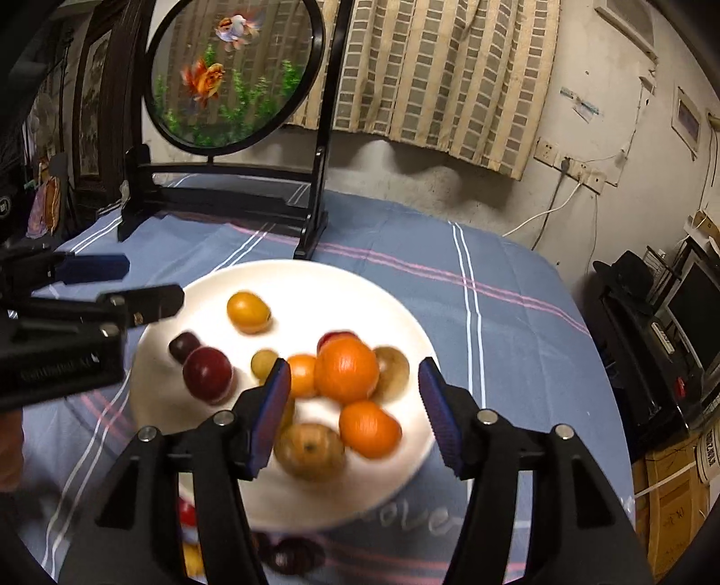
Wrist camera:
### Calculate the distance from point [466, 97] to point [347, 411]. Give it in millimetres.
820 mm

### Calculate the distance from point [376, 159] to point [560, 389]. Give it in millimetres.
888 mm

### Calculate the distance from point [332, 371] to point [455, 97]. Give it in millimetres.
879 mm

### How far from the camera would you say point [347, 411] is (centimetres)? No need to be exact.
17 cm

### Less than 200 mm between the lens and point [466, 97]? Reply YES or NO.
NO

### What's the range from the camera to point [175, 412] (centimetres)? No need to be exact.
16 cm

